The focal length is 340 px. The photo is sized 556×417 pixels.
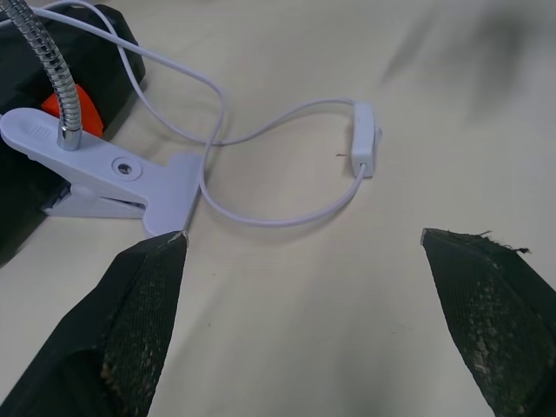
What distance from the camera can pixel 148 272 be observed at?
7.3 centimetres

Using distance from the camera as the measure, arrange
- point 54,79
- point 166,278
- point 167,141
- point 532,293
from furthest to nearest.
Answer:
1. point 167,141
2. point 54,79
3. point 166,278
4. point 532,293

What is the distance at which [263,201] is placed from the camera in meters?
0.228

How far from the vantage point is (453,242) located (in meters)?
0.084

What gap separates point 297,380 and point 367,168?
0.136 metres

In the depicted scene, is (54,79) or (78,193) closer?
(54,79)

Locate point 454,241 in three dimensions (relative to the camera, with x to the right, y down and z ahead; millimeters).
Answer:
(44, 8, 86)

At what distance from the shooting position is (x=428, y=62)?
0.316 m

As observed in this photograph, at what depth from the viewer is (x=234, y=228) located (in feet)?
0.709

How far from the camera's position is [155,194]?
21.6 centimetres

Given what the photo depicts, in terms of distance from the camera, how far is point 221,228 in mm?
218

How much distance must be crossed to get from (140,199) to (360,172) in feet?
0.463

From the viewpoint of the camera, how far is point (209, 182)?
0.803 feet

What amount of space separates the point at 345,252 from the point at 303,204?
0.044m

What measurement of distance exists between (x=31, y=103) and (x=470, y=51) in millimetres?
361

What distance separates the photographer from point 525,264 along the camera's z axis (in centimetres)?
7.0

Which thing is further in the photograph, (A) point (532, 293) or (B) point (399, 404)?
(B) point (399, 404)

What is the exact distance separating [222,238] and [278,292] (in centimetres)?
5.1

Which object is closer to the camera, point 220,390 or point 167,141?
point 220,390

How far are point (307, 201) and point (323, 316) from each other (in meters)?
0.079

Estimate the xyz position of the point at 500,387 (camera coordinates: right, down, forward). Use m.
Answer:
(0.045, 0.036, 0.069)

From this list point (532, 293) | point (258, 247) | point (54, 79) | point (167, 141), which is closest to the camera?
point (532, 293)

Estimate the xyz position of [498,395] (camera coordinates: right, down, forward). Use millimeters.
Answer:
(45, 38, 70)
